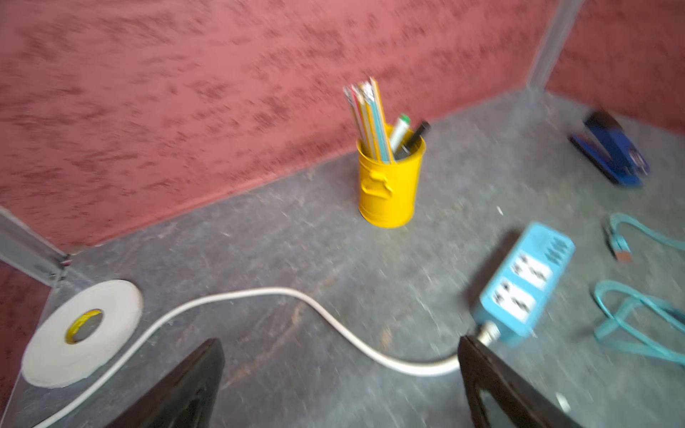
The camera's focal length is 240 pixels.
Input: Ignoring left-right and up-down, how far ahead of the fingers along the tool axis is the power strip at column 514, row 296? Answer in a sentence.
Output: The fingertips would come level with the power strip at column 514, row 296 after a forward move of 136 mm.
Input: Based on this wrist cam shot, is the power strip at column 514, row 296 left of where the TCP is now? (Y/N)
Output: N
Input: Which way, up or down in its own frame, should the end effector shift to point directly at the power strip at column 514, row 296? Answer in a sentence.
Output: In the gripper's own frame, pointing straight at the power strip at column 514, row 296 requires the gripper to move down.
